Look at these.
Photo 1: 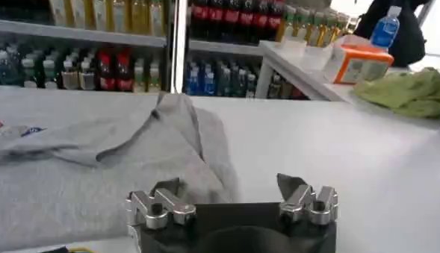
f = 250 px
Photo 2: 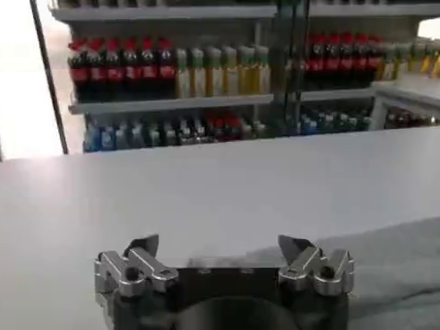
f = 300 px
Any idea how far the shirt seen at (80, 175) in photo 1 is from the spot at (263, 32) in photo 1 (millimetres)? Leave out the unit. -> 1134
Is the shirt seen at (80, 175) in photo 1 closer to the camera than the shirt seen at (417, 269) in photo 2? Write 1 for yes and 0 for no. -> 1
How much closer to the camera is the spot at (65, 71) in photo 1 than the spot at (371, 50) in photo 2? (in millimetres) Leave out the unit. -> 361
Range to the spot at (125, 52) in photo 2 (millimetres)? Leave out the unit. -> 1205
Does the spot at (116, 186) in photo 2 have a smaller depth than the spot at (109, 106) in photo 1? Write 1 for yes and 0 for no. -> 0
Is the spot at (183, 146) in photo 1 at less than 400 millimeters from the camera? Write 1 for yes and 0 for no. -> 1
